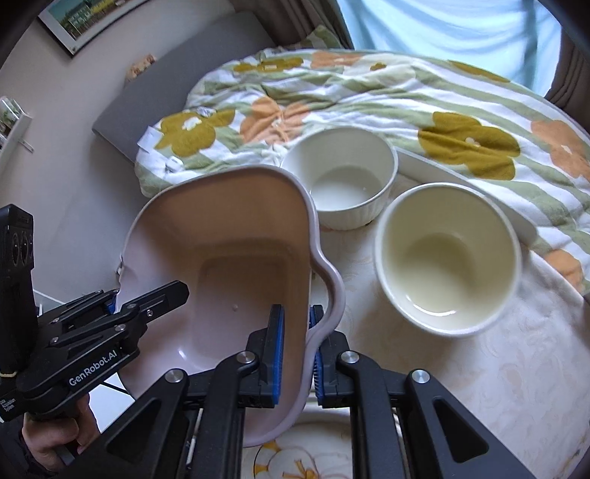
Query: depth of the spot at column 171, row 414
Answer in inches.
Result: 1.7
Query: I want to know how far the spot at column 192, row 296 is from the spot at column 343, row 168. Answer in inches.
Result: 8.0
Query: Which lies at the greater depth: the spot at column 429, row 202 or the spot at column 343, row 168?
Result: spot at column 343, row 168
